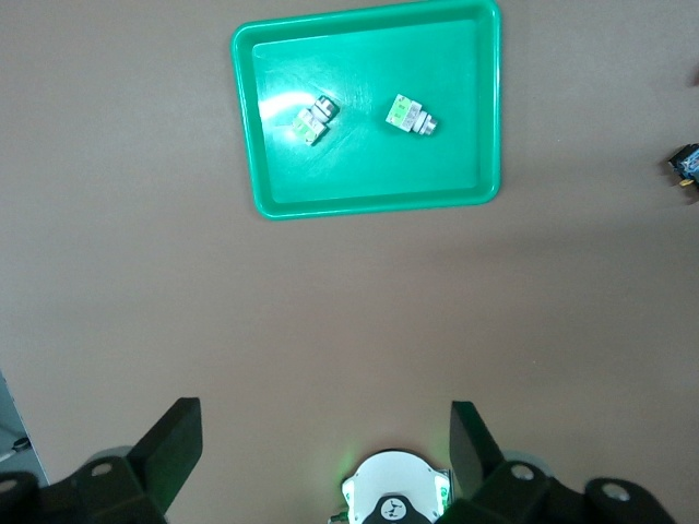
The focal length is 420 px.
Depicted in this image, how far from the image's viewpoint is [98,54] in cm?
56.8

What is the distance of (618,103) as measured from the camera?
1.800 ft

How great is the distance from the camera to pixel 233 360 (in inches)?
27.50

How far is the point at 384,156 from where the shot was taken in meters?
0.588

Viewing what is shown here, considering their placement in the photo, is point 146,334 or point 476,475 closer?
point 476,475

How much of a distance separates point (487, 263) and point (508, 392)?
0.225 metres

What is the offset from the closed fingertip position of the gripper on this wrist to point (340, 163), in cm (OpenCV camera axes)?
(-0.7, -20.7, 43.0)

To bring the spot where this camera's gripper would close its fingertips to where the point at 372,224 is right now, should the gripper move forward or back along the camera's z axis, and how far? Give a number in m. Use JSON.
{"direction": "forward", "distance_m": 0.452}

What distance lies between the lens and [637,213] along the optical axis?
1.935 ft

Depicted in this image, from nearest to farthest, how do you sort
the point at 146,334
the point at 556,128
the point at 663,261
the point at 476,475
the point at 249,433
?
the point at 476,475 < the point at 556,128 < the point at 663,261 < the point at 146,334 < the point at 249,433

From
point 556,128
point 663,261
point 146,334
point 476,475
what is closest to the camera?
point 476,475

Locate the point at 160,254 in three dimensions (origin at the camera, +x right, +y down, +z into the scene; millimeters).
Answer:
(-297, -18, 650)

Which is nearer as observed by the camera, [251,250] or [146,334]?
[251,250]

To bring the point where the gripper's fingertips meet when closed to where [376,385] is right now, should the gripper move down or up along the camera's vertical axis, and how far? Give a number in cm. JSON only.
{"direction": "down", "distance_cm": 13.4}

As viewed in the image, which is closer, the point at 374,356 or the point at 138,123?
the point at 138,123

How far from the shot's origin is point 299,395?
711mm

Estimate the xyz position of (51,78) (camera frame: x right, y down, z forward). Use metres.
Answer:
(-0.417, -0.261, 0.581)

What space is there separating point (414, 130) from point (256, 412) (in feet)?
1.719

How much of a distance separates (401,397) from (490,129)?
43.6 cm

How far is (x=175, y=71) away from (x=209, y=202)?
0.592 ft

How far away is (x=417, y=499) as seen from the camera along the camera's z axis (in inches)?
26.73

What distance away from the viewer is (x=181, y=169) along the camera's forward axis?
0.609 meters

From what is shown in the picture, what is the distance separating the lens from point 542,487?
100 millimetres

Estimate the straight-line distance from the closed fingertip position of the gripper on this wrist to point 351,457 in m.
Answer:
0.642

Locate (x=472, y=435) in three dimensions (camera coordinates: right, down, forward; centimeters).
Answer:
(3.6, 5.0, 12.5)

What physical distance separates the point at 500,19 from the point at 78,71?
56.1 cm

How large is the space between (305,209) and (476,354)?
0.350 metres
